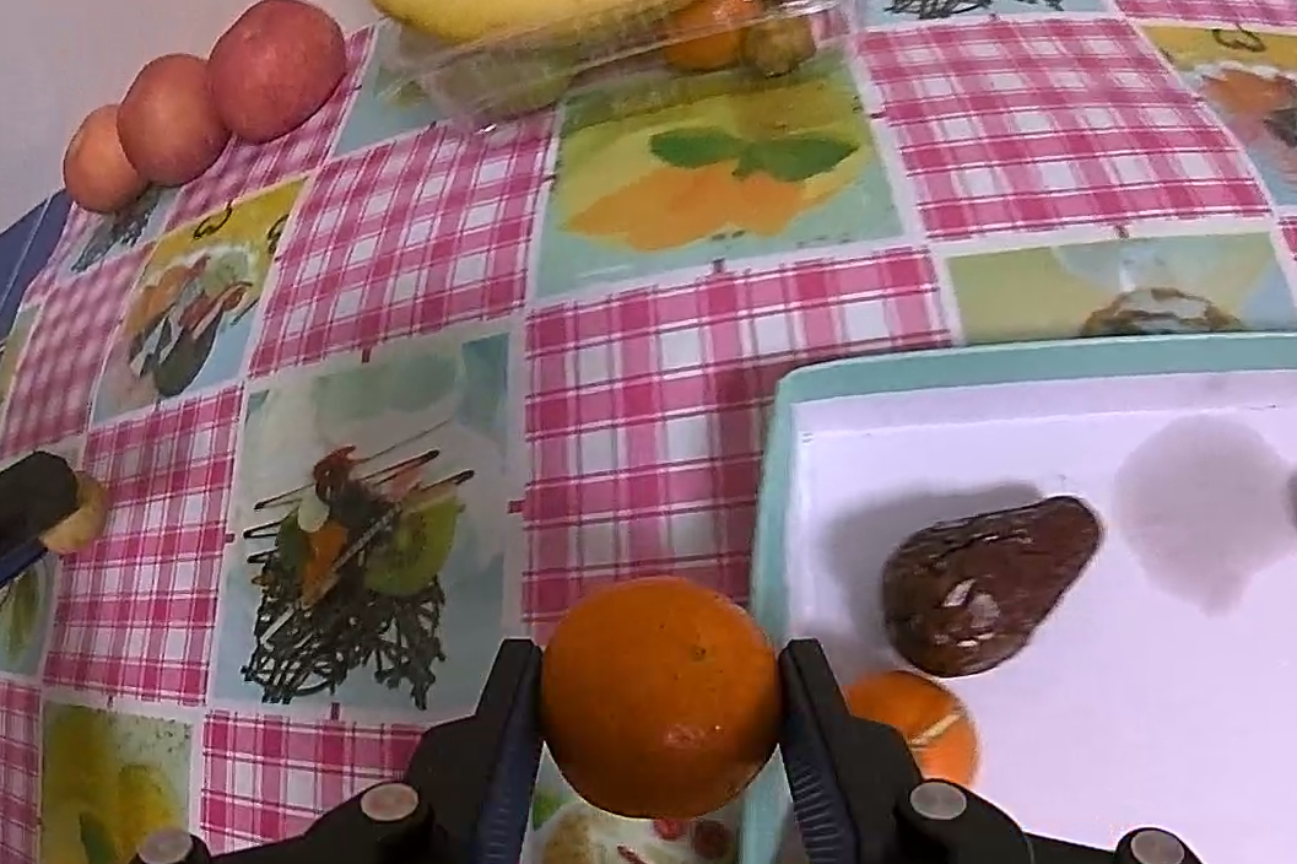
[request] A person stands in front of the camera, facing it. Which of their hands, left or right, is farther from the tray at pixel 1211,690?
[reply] right
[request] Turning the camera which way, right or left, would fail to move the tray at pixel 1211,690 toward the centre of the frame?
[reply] left
